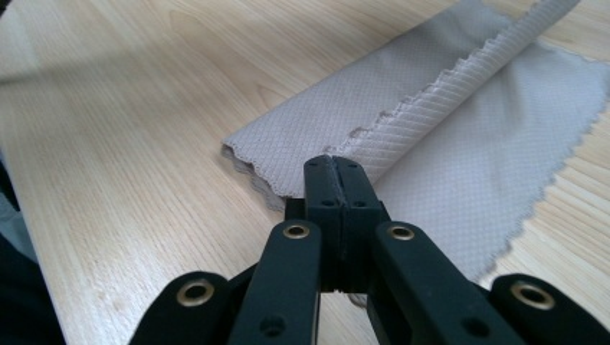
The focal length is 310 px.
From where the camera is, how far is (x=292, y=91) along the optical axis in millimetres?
202

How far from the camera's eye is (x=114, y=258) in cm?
13.4

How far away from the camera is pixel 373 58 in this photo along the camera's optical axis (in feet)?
0.740

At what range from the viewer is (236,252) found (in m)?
0.137

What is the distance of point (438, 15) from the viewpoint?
0.266 metres

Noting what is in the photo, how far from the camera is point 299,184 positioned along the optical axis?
15.6cm

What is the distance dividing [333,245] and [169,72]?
0.187 metres

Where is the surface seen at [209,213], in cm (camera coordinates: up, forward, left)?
(-2.0, 14.8, 4.5)

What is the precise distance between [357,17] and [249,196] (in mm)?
190

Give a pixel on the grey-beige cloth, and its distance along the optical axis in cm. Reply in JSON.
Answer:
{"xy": [461, 178], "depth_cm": 16.1}

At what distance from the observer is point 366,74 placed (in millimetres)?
214

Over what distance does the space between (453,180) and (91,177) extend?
0.186m

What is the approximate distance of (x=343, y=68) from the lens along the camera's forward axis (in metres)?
0.217

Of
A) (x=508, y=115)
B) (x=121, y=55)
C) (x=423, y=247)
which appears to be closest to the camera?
(x=423, y=247)

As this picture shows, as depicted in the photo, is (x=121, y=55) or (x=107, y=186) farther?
(x=121, y=55)

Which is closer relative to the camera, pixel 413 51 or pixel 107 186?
pixel 107 186

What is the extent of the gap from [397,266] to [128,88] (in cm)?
20.6

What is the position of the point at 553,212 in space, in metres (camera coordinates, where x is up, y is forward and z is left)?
(-0.019, 0.151, -0.121)
